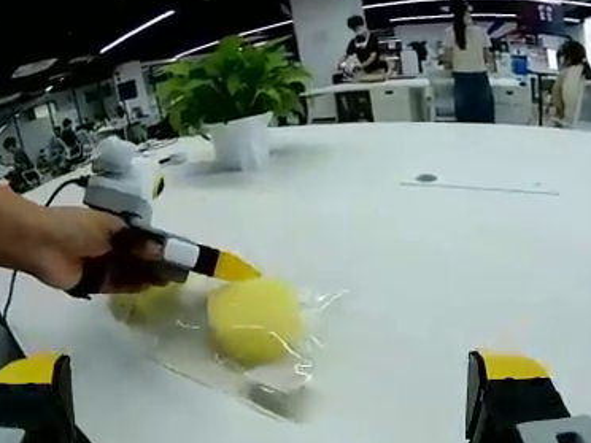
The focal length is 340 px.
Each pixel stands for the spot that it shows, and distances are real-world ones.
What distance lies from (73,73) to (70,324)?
6.27 meters

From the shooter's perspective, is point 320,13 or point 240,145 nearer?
point 240,145

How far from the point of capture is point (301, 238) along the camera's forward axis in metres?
0.45

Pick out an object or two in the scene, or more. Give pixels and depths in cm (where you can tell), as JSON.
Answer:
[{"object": "thin cable", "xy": [490, 188]}, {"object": "rounder block", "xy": [258, 321], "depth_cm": 25.0}, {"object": "white pot", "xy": [240, 145], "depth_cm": 77.9}, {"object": "white table", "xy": [521, 265], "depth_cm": 30.6}]

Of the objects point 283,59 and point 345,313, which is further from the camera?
point 283,59

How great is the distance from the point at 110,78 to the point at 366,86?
4572 mm

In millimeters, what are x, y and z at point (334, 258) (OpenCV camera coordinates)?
(46, 43, 395)

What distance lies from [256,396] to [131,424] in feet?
0.34

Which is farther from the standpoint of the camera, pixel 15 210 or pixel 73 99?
pixel 73 99

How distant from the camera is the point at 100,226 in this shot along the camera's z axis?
25.6 centimetres

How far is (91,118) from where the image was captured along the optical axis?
5004mm

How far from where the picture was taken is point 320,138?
1002 millimetres

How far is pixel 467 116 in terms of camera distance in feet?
7.91

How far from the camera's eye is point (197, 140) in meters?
1.43

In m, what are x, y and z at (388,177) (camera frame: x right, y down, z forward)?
(0.176, -0.083, 0.612)

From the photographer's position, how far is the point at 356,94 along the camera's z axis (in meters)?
3.44

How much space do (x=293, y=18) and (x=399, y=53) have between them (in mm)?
1938

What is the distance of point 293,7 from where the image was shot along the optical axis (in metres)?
4.95
